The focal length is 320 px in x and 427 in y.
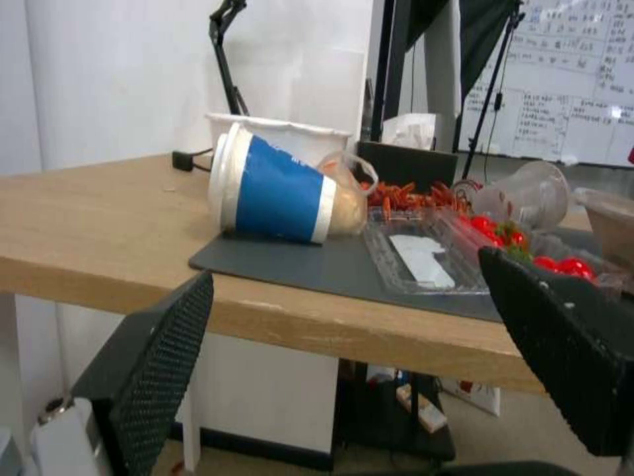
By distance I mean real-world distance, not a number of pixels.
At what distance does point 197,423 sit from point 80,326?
0.45 meters

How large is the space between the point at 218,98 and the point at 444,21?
90.1 centimetres

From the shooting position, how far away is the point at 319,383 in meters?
0.98

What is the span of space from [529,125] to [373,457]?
223.9cm

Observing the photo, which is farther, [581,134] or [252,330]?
[581,134]

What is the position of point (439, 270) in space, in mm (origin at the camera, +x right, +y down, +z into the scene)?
(119, 19, 309)

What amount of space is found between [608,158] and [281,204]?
3062mm

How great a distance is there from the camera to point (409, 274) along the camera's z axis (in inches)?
11.81

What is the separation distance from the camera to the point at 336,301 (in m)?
0.25

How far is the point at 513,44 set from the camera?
88.84 inches

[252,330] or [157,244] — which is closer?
[252,330]

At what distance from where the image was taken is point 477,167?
2.70 metres

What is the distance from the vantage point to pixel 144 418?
0.247ft

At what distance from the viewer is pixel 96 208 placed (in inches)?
14.54

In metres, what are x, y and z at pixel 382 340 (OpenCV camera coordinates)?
(0.046, 0.050, 0.223)

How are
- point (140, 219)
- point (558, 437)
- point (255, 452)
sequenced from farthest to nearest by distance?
point (558, 437)
point (255, 452)
point (140, 219)

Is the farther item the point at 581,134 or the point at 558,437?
the point at 581,134

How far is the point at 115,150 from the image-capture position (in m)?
0.90

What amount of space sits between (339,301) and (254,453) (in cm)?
96.0

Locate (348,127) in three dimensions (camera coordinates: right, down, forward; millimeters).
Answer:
(79, -212, 779)

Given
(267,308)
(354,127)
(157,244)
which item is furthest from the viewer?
(354,127)

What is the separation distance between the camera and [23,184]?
16.22 inches

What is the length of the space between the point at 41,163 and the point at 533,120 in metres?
2.85
